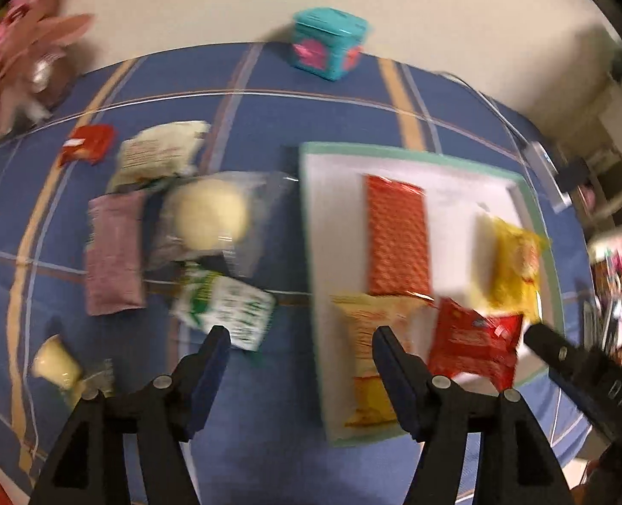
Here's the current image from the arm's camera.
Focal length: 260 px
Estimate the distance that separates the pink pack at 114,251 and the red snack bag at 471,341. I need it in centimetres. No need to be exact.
27
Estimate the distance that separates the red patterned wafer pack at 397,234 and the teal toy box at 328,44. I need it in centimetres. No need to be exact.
24
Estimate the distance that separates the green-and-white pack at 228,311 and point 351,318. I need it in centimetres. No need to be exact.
8
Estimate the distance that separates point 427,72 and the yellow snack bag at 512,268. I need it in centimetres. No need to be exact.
37
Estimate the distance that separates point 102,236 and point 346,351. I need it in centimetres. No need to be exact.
20
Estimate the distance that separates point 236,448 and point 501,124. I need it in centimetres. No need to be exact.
58
